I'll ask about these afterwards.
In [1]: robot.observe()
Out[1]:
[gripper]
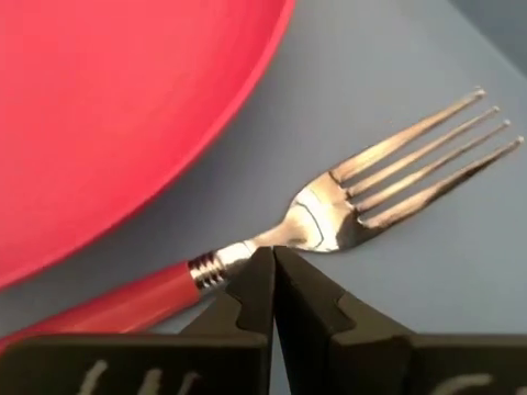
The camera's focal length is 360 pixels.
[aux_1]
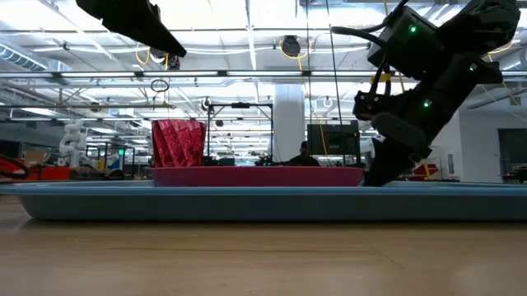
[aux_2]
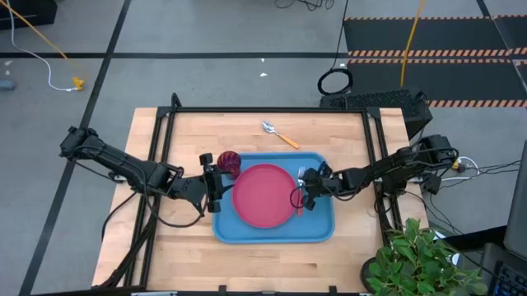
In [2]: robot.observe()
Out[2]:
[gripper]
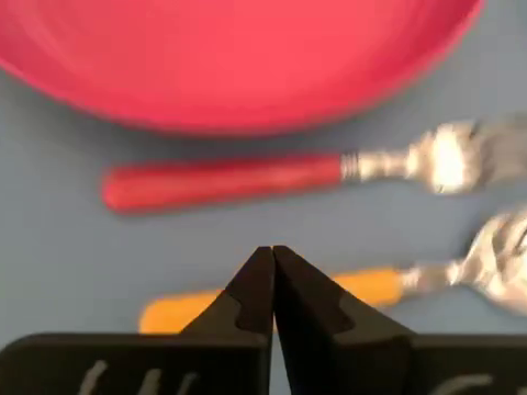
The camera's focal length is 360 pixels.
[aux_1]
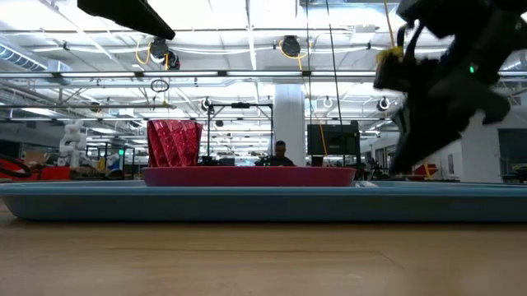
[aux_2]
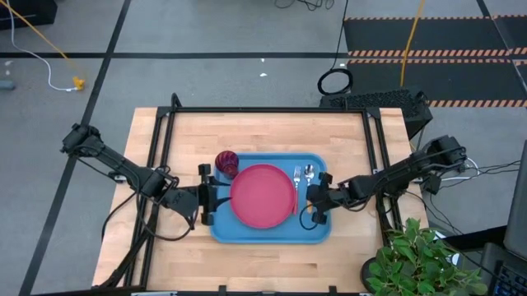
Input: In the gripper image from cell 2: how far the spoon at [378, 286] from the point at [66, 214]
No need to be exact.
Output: About 0.12m.
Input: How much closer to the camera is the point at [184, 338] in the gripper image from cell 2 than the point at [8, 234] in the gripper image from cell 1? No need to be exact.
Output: 0.07m.
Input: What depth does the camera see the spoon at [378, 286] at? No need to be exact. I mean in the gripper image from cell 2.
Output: About 0.13m.
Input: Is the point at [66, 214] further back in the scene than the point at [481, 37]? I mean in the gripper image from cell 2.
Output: No.
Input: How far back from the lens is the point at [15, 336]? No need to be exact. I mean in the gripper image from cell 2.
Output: About 0.12m.
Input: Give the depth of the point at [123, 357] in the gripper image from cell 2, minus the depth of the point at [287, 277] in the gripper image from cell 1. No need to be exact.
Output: -0.05m.
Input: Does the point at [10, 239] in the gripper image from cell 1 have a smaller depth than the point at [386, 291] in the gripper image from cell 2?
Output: Yes.
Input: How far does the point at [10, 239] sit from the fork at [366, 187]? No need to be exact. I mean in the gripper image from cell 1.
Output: About 0.11m.
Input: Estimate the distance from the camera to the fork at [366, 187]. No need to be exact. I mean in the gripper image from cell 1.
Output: About 0.11m.
